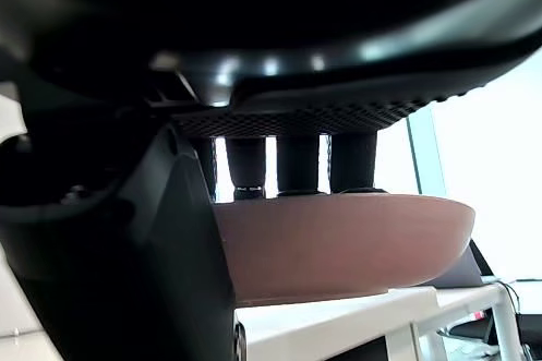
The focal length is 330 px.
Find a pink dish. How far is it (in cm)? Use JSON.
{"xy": [347, 244], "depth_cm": 8.1}
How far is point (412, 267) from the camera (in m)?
0.087
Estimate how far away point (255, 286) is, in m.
0.082
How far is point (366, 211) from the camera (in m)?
0.081
